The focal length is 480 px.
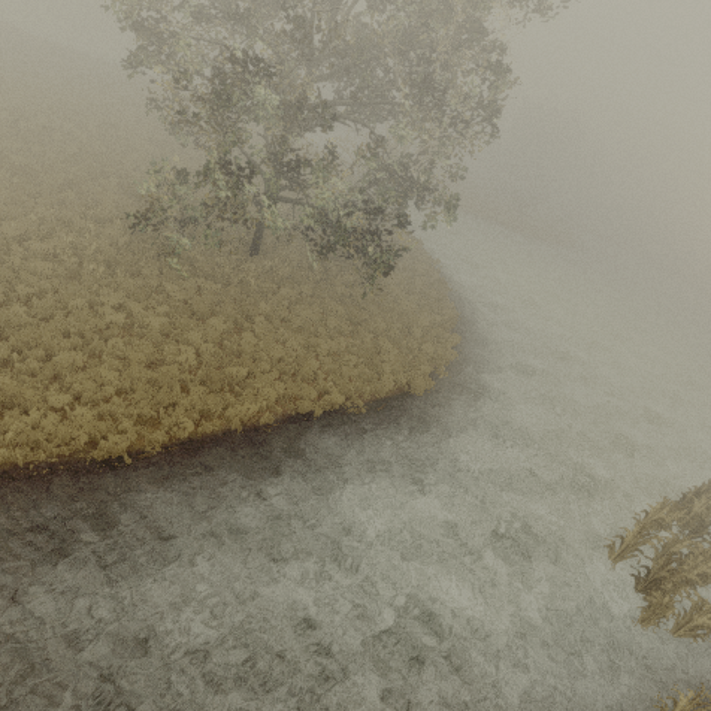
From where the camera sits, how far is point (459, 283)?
100 feet

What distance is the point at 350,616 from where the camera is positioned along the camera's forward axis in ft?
32.8

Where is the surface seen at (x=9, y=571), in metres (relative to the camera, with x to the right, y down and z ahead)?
(-5.92, 3.69, 7.90)

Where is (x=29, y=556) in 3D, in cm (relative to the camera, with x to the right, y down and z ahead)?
(-580, 356, 820)

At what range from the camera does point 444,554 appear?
40.6ft

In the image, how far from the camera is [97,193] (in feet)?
63.7

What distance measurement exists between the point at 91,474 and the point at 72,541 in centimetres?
153

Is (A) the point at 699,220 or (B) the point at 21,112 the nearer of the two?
(B) the point at 21,112

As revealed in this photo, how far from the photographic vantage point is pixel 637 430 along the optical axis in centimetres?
2319

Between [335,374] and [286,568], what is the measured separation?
7.11m

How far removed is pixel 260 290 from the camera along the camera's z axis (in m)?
18.7

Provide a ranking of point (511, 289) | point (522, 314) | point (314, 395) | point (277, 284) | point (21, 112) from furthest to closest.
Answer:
1. point (511, 289)
2. point (522, 314)
3. point (21, 112)
4. point (277, 284)
5. point (314, 395)

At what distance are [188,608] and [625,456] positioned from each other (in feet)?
60.5

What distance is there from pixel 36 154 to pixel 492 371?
23.0m

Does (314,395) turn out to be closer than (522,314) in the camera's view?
Yes

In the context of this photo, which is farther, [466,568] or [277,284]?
[277,284]

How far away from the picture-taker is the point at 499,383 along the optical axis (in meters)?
21.3

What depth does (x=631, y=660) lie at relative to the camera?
12.1m

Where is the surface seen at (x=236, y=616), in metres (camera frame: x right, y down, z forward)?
(-2.25, 4.87, 9.00)

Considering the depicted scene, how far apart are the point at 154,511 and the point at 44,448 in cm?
269

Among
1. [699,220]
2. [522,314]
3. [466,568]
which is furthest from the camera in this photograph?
[699,220]
